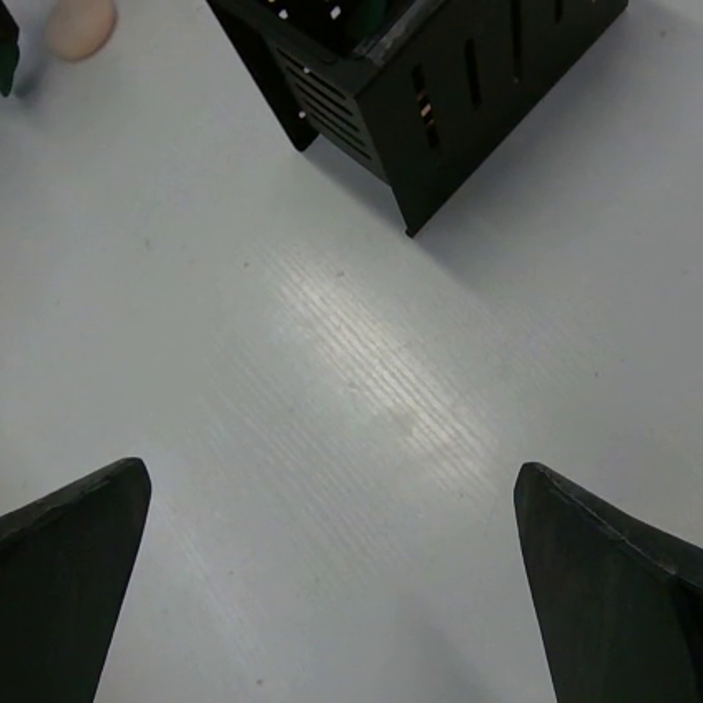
Is 50 centimeters more than the distance from the fingertips to the black slotted organizer box seen at (414, 87)?
Yes.

